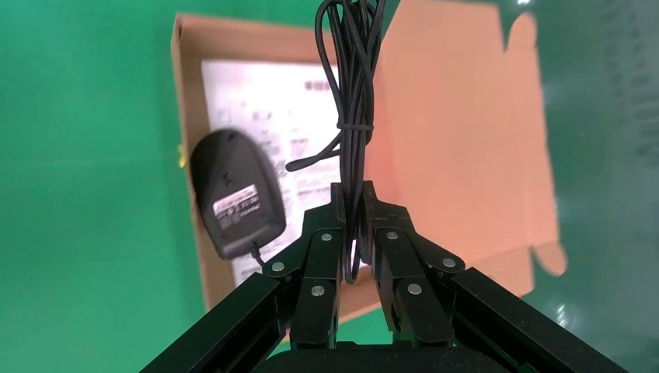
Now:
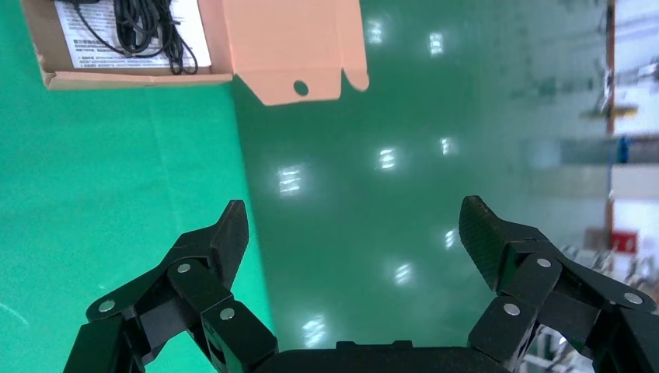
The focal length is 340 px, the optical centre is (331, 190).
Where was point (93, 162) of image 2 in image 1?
out of view
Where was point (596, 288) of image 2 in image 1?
on the gripper
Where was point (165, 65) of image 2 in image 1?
hidden
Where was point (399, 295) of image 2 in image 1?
out of view
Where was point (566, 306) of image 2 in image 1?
on the gripper
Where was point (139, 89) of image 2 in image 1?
hidden
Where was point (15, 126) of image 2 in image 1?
out of view
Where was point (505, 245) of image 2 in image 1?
on the gripper
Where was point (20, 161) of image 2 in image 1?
out of view
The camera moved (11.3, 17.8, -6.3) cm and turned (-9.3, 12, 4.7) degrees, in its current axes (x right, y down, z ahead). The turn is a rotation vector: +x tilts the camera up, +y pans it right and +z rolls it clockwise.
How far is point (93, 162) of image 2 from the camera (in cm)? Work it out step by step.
Same point in image 1: out of view, so can't triangulate
Estimated depth ≈ 34.1 cm
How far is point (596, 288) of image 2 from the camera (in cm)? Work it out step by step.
Same point in image 1: it moves with the camera, so can't triangulate
Estimated depth ≈ 9.2 cm
